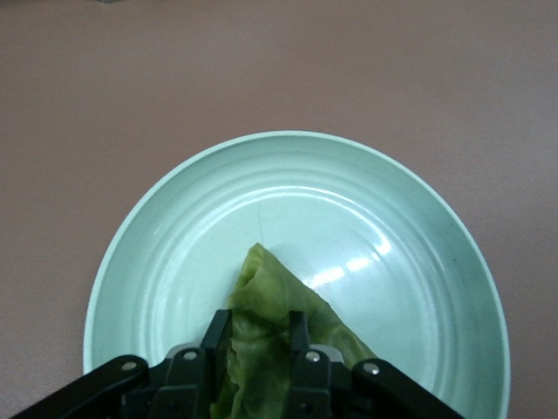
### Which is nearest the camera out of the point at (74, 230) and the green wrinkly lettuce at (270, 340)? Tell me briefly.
The green wrinkly lettuce at (270, 340) sits closer.

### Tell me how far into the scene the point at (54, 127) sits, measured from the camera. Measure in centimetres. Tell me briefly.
The point at (54, 127) sits about 20 cm away.

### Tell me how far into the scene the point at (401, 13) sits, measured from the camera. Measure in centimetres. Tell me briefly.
Around 29 cm.

